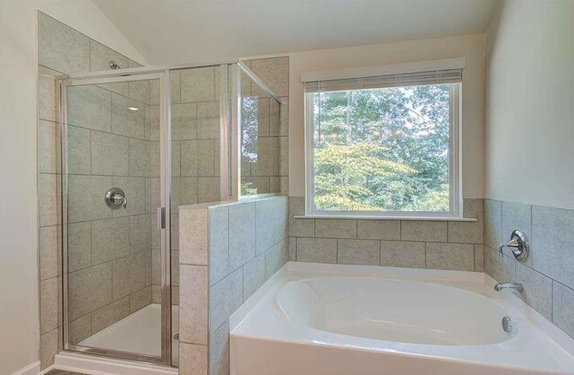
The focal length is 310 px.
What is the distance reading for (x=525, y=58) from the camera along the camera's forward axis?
1.59 meters

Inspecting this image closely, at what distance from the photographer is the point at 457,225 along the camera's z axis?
2.19 m

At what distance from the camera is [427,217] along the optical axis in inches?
88.9

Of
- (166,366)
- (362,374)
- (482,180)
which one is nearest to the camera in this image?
(362,374)

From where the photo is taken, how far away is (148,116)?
2.15 meters

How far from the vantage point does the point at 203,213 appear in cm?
128

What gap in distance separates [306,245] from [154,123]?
1.45 meters

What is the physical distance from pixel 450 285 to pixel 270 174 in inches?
58.1

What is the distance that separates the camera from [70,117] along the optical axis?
1998mm

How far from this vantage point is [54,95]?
193cm

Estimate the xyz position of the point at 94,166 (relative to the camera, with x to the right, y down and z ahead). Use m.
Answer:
(-1.33, -0.15, 2.13)

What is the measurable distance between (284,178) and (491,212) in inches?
57.6

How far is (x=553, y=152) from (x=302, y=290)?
1595mm

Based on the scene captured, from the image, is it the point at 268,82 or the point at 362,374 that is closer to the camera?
the point at 362,374

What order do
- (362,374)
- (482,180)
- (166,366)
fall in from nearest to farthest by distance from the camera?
1. (362,374)
2. (166,366)
3. (482,180)

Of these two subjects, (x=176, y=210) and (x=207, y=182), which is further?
(x=207, y=182)

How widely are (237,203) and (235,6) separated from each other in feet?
4.71

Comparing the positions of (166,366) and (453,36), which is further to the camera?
(453,36)

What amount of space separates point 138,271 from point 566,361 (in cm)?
255

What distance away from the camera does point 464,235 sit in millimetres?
2192

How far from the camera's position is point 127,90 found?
83.4 inches

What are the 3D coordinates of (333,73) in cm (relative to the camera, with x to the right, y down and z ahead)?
(36, -87, 237)

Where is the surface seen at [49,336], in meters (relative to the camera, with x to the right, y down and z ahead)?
(-1.43, 0.90, 1.86)
